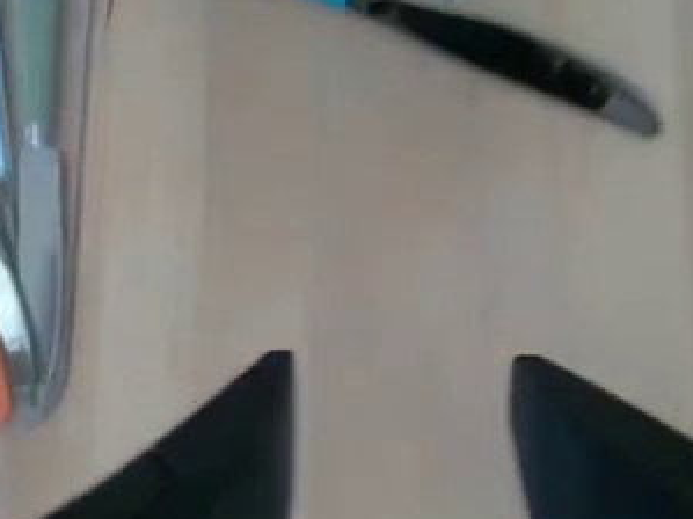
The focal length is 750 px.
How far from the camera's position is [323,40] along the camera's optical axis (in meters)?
0.314

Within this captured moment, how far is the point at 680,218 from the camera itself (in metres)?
0.264

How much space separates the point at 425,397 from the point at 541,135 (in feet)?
0.350

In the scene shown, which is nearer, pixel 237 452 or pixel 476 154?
pixel 237 452

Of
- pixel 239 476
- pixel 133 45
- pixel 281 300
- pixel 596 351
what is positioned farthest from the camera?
pixel 133 45

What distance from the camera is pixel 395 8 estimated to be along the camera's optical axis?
0.303 m

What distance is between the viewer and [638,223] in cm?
26.8

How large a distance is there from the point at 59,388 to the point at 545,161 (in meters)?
0.223

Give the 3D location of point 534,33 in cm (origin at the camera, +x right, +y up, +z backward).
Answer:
(7.2, 8.6, -28.9)

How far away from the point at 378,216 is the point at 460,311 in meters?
0.049

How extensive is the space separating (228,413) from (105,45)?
303 mm

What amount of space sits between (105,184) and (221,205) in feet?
0.191

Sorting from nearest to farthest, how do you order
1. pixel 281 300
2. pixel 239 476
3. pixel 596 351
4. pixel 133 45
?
pixel 239 476, pixel 596 351, pixel 281 300, pixel 133 45

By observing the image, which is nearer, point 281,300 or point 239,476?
point 239,476

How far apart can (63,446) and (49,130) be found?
0.142m

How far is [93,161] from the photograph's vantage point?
337 mm

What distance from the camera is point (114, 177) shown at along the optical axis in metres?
0.333

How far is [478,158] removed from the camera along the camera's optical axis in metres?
0.288

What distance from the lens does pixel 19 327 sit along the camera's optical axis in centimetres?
33.0

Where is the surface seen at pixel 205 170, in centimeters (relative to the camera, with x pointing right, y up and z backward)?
(-6.0, 3.8, -32.1)

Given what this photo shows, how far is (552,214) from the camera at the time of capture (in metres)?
0.277

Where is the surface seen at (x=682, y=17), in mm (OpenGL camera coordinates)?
(122, 88, -274)
